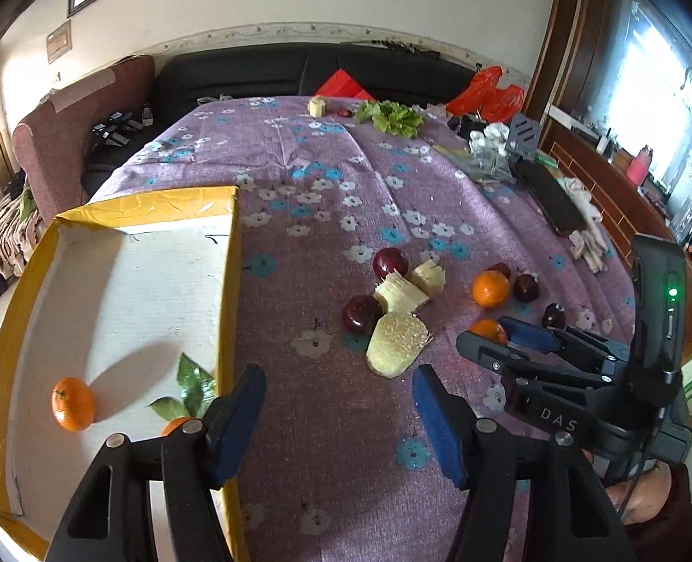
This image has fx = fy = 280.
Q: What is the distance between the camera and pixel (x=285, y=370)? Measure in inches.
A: About 7.1 in from the camera.
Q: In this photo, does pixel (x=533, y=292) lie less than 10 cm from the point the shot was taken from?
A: no
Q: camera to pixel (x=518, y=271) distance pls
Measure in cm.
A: Its depth is about 27.1 cm.
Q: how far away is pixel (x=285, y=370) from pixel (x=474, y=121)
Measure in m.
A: Around 0.580 m.
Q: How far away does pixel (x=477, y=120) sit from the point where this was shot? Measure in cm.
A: About 47.6 cm.
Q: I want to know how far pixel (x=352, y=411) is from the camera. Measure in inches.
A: Approximately 6.6 in.
